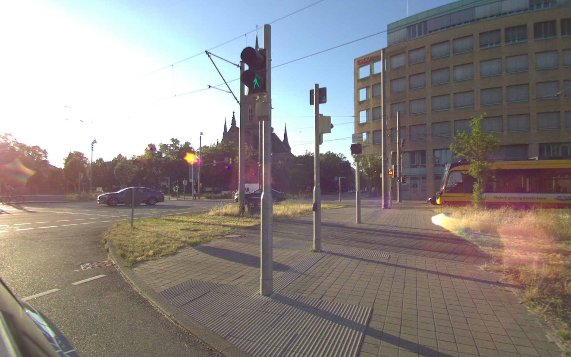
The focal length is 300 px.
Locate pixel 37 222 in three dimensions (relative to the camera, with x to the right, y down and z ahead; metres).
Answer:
(-9.66, 1.74, 11.75)

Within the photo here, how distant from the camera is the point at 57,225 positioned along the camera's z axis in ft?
36.3

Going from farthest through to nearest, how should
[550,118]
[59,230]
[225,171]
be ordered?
1. [225,171]
2. [550,118]
3. [59,230]

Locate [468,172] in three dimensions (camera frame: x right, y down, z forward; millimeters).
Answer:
(11605, -317, 18358)

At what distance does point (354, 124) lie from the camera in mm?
48174

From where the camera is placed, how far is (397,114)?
43.2 metres

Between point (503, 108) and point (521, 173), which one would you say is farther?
point (503, 108)

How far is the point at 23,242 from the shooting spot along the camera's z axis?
24.4 ft

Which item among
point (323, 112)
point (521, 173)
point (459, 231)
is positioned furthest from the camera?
point (521, 173)

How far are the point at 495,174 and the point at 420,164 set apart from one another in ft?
98.6

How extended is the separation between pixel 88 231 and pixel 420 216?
12791 mm

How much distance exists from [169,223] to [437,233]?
30.0 ft

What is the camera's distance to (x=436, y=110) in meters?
39.8

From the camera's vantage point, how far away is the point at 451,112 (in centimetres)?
3882

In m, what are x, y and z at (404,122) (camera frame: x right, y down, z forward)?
(17.54, -7.65, 42.34)

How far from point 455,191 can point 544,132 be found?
77.2 feet

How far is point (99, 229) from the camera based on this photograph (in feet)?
32.6

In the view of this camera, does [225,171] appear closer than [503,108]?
No

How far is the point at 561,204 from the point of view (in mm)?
18295

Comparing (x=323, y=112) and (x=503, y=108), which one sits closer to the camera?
(x=323, y=112)

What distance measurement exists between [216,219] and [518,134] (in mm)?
38717

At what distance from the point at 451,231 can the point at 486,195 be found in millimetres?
11228

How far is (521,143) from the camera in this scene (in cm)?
3554
